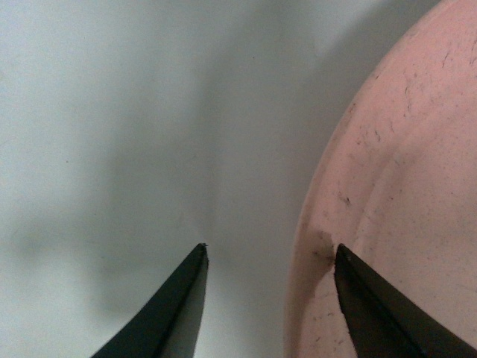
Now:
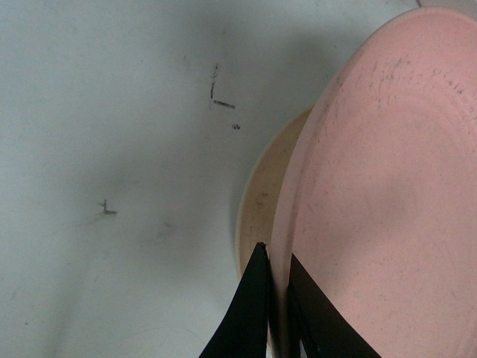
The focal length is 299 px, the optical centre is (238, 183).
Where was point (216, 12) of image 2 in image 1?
out of view
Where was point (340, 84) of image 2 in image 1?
moved
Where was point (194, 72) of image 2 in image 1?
out of view
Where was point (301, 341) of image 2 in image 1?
on the gripper
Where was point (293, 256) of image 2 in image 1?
on the gripper
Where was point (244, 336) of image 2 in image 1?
on the gripper
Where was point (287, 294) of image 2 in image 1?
on the gripper
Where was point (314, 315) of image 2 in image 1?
on the gripper
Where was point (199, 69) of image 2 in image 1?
out of view
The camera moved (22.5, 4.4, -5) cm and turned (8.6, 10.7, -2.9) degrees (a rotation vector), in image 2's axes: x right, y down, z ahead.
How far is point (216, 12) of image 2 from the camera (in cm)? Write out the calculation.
In image 1: out of view, so can't triangulate
Estimated depth: about 21.6 cm
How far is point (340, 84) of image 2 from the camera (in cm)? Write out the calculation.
In image 1: it moved, so can't triangulate
Estimated depth: about 10.2 cm
